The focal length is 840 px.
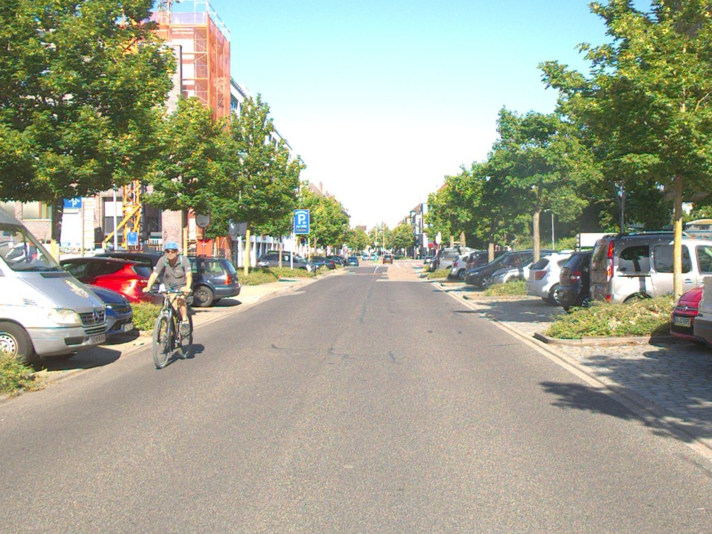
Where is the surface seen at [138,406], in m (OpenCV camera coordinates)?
(-2.21, 1.35, 8.69)

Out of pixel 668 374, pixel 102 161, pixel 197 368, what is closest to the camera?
pixel 668 374

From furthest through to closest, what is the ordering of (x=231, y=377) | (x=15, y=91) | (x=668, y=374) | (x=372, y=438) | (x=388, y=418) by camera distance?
1. (x=15, y=91)
2. (x=231, y=377)
3. (x=668, y=374)
4. (x=388, y=418)
5. (x=372, y=438)

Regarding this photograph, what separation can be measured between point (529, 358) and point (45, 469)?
749 cm

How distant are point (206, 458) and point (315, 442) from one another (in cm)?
91

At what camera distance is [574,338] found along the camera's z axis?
13.9 metres

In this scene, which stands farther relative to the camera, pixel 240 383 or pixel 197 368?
pixel 197 368

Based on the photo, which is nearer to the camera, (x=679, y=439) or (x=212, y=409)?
(x=679, y=439)

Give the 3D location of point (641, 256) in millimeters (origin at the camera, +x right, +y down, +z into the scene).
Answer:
(5766, -197, 16525)

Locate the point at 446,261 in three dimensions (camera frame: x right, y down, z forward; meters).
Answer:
(5.92, -0.34, 54.16)

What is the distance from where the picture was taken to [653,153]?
14.2 meters

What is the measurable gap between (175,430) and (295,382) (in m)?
2.72

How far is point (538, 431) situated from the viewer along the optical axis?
277 inches

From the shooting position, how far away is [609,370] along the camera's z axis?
10.5m

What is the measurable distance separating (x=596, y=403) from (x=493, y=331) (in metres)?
7.87

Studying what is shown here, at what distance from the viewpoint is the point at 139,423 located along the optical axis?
302 inches

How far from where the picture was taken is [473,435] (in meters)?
6.87

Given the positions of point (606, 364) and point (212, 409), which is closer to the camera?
point (212, 409)

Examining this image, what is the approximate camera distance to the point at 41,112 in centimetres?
1678

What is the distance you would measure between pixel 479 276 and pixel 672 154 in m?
21.6

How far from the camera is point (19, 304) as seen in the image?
37.5 ft

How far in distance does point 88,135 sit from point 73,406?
27.9ft

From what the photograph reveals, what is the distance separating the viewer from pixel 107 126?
16180mm
